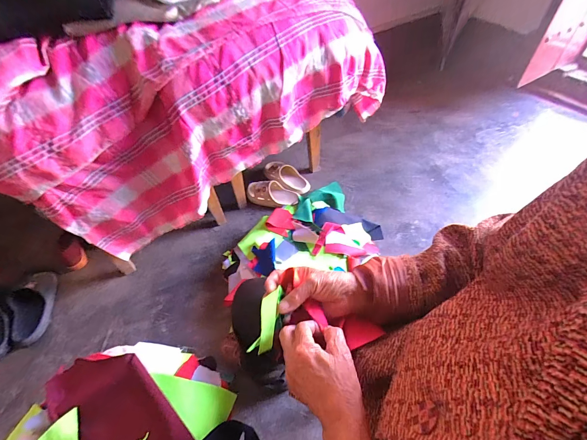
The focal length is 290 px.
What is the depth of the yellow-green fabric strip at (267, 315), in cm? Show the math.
Edge pixels: (279, 286), (258, 355)
Real span: about 9.3 cm
Span in the image = sqrt((279 - 258)^2 + (355 - 286)^2) = 72 px
Depth = focal length * real span / span in the image = 290 * 9.3 / 72 = 37.5 cm
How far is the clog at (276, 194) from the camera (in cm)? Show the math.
Edge pixels: (246, 195), (300, 195)
Real span: about 20.6 cm
Span in the image = 300 - 246 = 54 px
Depth = focal length * real span / span in the image = 290 * 20.6 / 54 = 110.6 cm
